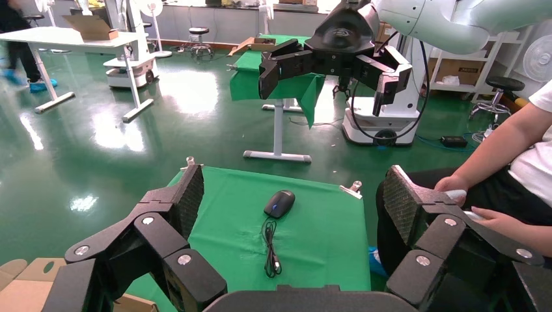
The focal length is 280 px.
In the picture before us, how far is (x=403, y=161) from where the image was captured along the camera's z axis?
2.767 metres

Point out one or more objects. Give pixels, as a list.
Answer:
- mouse (279, 203)
